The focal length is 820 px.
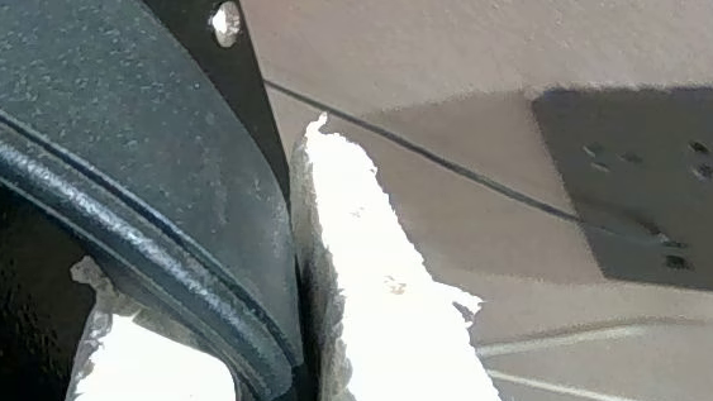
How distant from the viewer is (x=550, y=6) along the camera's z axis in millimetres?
382

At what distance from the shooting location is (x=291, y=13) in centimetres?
42.5

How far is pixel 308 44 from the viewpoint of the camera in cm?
44.3

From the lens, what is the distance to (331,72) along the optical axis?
45.8 cm

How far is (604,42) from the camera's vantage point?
390mm

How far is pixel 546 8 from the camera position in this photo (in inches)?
15.04
